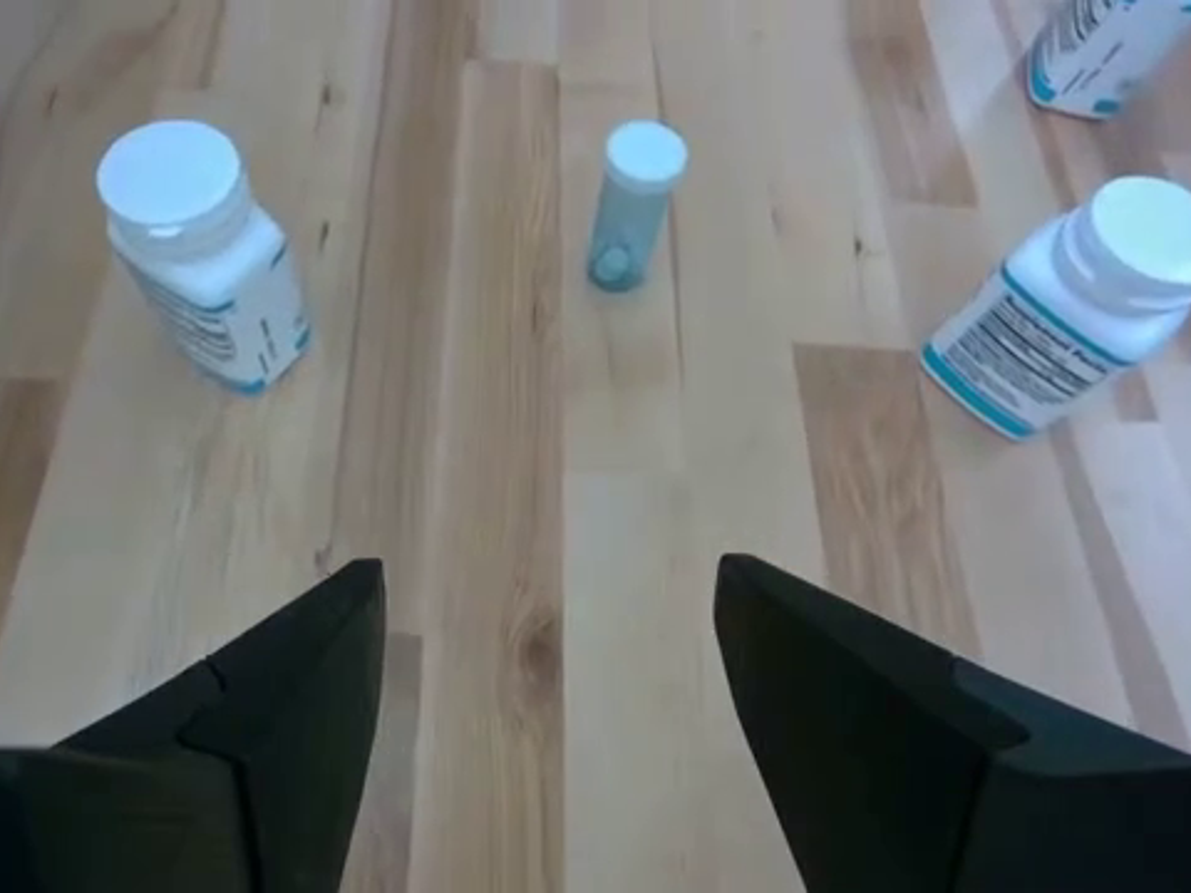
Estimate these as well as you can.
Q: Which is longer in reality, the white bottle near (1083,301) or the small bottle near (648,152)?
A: white bottle
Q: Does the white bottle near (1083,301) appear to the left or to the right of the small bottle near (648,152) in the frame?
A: right
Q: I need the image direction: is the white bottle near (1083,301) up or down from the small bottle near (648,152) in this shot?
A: down
